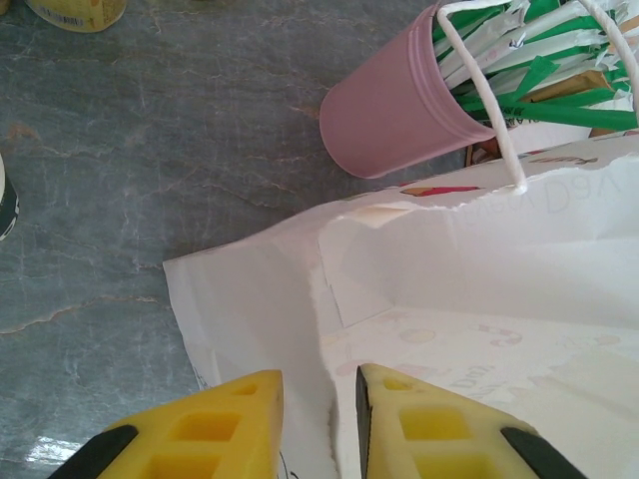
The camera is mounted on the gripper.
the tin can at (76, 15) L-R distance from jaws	Left: 17.7 centimetres.
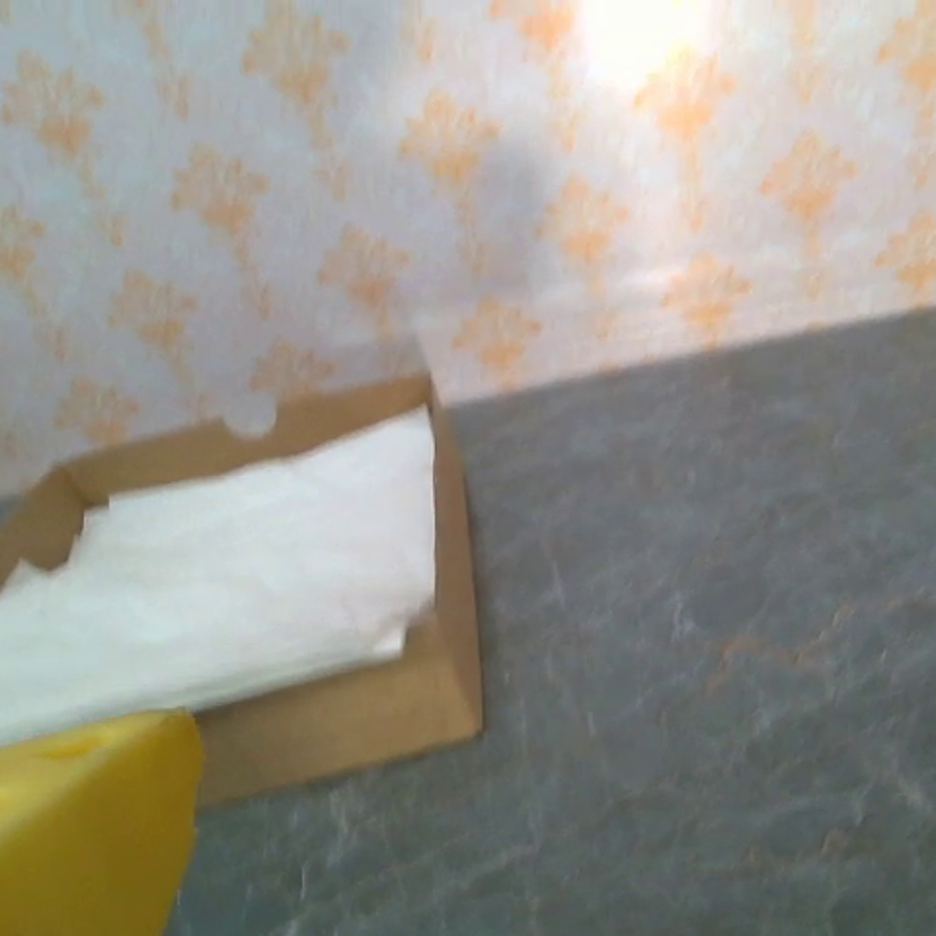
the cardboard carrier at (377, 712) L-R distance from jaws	Left: 7.1 centimetres.
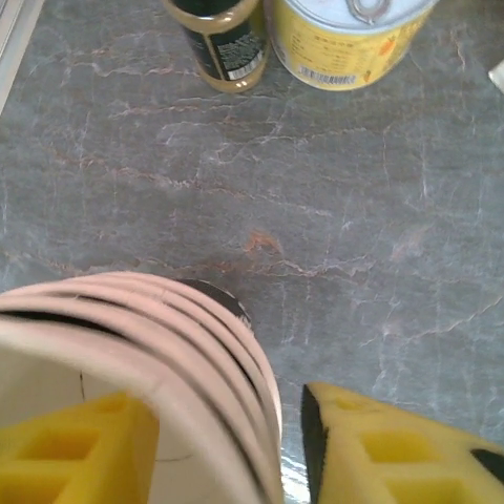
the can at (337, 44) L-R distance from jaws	Right: 4.5 centimetres.
